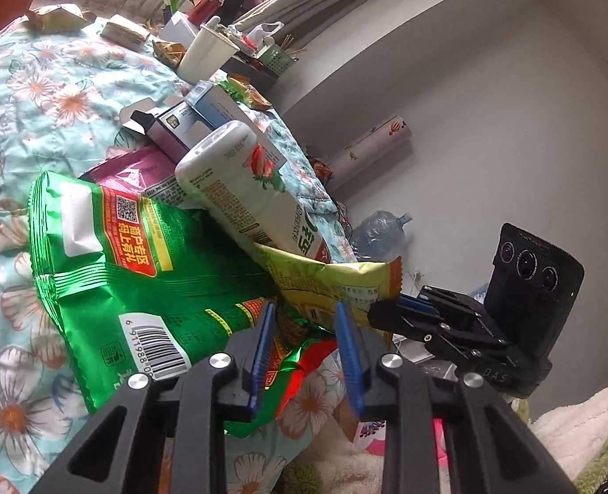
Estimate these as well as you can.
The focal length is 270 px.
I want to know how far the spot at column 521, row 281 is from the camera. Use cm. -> About 15.7 cm
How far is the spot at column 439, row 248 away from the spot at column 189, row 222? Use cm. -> About 180.9 cm
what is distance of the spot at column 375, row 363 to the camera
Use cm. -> About 7.9 cm
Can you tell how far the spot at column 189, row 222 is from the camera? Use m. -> About 0.176 m
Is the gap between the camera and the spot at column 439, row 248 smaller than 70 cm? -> Nope
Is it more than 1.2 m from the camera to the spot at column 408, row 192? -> Yep
